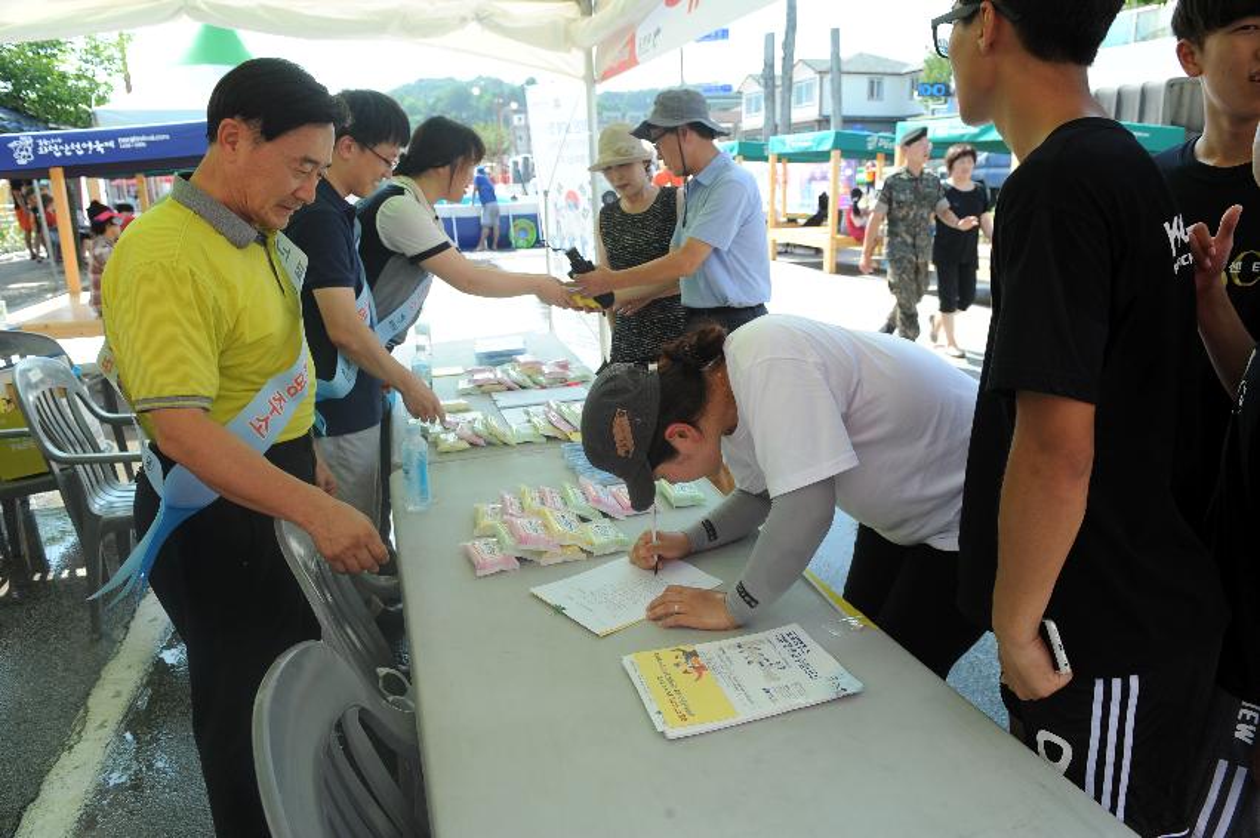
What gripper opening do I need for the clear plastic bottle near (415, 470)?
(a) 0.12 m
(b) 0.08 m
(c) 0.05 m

(c) 0.05 m

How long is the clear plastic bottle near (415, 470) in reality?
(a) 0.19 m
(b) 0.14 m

(a) 0.19 m

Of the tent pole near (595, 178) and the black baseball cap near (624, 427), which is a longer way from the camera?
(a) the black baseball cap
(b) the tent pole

(b) the tent pole

